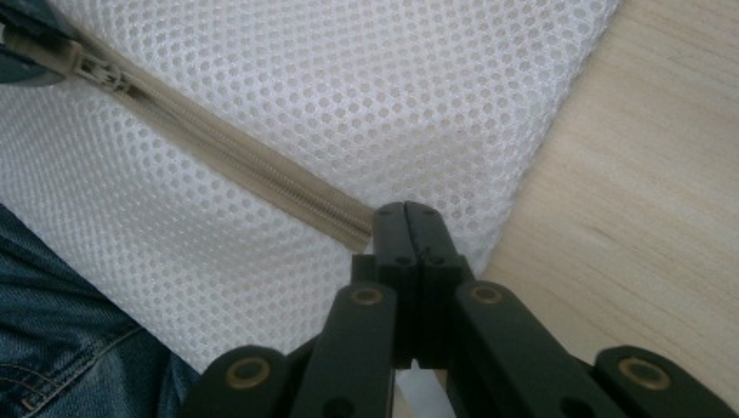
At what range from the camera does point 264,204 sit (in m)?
0.10

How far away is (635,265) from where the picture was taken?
0.10 metres

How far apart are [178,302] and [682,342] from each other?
0.449 feet

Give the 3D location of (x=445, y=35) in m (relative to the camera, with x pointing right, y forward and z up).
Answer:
(0.023, 0.112, 0.051)

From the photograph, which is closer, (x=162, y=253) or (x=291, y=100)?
(x=291, y=100)

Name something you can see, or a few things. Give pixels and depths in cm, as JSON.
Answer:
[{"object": "slider", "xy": [98, 74], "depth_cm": 11.2}, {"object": "zipper", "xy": [253, 171], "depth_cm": 10.1}]

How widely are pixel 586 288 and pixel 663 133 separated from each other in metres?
0.05

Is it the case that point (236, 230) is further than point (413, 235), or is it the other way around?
point (236, 230)

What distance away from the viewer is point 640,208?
103 millimetres

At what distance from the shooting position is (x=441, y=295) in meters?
0.07

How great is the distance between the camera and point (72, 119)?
0.13 metres

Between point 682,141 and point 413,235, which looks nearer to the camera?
point 413,235

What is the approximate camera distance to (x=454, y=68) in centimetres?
10.7

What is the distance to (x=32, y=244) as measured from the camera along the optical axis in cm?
21.9

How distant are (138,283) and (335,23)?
0.333ft

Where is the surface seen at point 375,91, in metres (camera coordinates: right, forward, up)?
(0.002, 0.098, 0.030)

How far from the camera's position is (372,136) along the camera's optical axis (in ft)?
0.32

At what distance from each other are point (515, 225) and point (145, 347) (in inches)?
8.52
